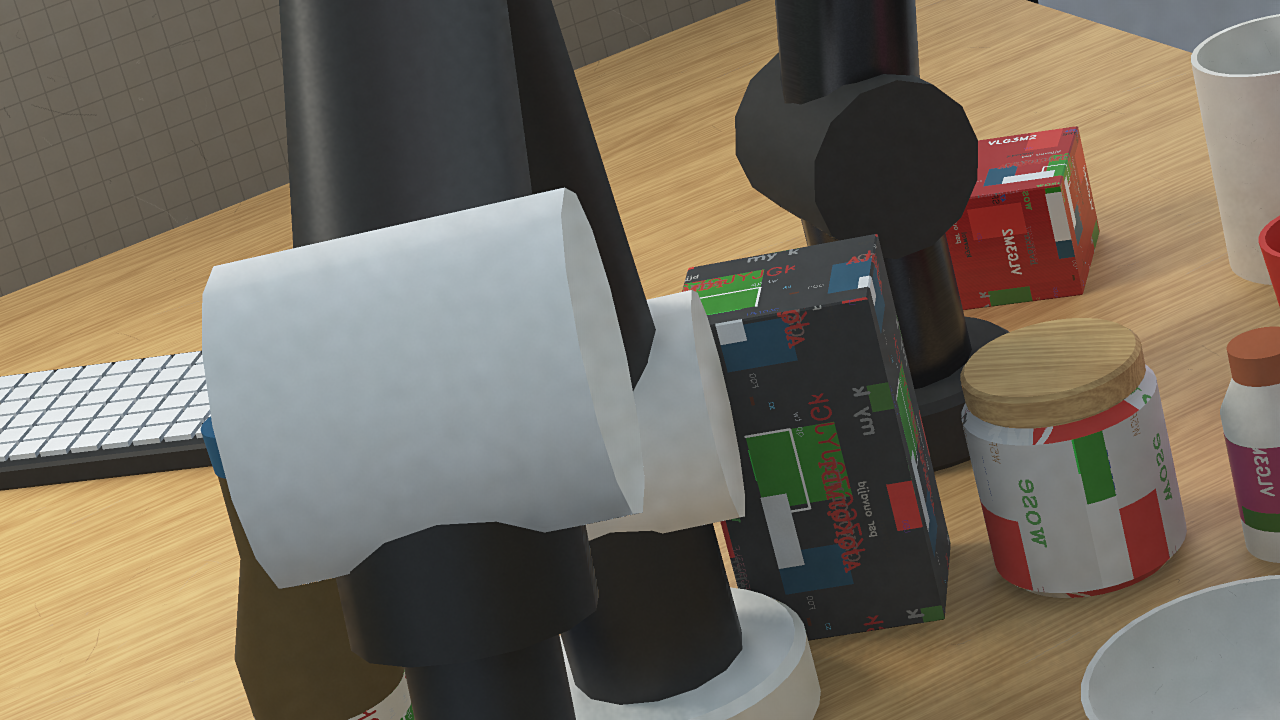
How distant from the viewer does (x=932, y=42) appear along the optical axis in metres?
2.118

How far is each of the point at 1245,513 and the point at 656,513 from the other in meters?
0.266

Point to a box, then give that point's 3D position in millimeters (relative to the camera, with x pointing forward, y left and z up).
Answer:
[826, 439], at (1402, -79, -34)

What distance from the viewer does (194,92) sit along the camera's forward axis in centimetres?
213.5

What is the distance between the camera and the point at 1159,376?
159.7 centimetres

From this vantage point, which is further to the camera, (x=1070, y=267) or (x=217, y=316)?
(x=1070, y=267)

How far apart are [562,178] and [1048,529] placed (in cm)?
29.9

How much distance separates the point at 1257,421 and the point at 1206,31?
289.7 cm

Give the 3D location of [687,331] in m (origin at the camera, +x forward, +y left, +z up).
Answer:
(1.308, -0.019, 0.011)

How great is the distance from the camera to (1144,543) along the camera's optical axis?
1.409 meters

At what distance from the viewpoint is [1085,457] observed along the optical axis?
1387 mm

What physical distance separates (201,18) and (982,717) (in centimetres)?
95.1

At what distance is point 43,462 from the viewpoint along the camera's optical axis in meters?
1.809

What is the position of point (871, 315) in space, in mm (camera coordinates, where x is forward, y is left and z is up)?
(1375, -96, 18)

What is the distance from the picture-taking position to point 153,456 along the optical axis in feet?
5.863

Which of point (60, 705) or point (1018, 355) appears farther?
point (60, 705)

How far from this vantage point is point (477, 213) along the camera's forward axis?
0.928 meters

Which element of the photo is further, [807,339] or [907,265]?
[907,265]
